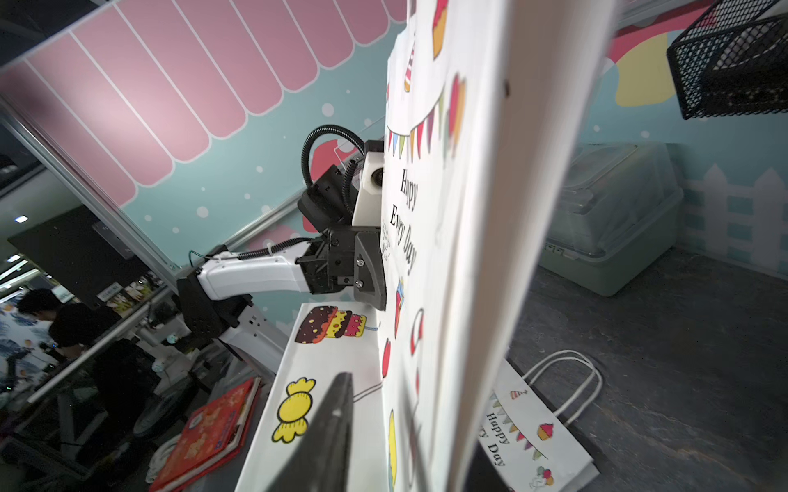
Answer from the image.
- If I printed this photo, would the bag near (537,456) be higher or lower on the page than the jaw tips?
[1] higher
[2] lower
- 2
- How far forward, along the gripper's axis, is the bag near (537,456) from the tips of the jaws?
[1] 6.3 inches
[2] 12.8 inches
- 1
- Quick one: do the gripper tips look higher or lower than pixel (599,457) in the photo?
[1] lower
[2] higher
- 2
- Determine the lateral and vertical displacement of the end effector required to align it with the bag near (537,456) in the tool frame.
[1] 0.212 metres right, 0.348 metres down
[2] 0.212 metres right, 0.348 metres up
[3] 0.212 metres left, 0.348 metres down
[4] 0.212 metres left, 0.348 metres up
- 1
